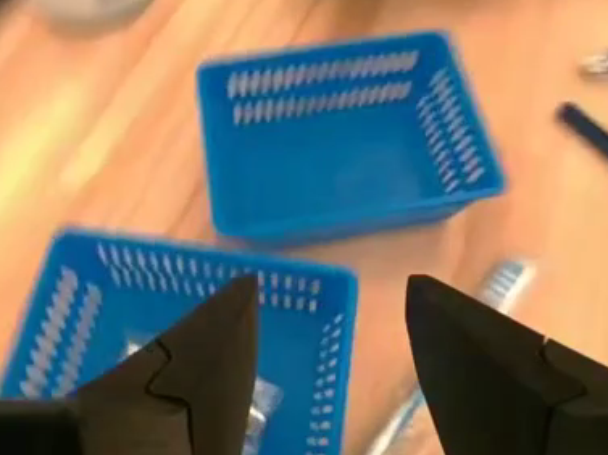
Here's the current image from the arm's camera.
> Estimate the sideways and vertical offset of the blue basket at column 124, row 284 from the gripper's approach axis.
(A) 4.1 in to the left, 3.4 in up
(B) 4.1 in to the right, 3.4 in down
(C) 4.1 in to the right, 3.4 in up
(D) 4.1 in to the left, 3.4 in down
(D) 4.1 in to the left, 3.4 in down
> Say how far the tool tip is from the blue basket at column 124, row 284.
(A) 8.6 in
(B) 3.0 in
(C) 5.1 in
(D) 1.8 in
(A) 8.6 in
